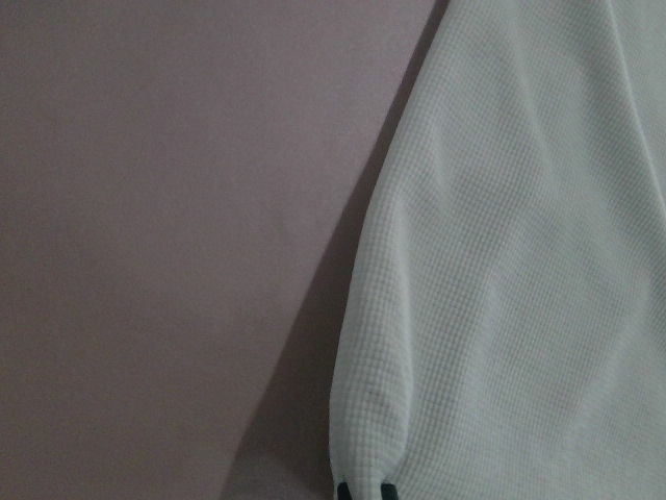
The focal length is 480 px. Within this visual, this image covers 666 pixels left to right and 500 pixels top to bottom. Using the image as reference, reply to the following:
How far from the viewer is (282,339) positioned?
0.16 m

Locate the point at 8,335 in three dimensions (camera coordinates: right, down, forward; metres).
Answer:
(-0.089, 0.023, 0.132)

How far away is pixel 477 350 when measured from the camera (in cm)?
18.4

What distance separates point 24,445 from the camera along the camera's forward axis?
0.432ft

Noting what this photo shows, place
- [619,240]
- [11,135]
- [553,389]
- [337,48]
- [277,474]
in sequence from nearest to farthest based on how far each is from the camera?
[11,135], [277,474], [337,48], [553,389], [619,240]

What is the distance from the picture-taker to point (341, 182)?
174mm

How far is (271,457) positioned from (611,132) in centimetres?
20.0

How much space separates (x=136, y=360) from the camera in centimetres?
14.4

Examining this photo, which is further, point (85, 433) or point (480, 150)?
point (480, 150)

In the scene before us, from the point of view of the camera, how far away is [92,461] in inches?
5.42

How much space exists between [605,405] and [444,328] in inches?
3.63

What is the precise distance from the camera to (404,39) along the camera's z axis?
0.620 feet

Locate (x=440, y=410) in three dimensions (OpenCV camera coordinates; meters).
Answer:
(0.038, 0.056, 0.171)

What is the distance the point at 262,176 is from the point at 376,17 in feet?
0.26

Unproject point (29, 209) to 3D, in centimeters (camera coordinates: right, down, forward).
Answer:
(-8.6, -1.2, 13.7)

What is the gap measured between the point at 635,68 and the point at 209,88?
0.20m

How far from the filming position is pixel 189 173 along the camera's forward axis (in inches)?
6.07

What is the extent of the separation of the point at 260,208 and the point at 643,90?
201 mm

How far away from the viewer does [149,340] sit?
146mm

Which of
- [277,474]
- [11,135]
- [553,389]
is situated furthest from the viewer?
[553,389]

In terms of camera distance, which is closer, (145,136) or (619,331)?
(145,136)

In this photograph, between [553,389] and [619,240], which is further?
[619,240]

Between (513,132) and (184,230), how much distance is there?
0.450 ft
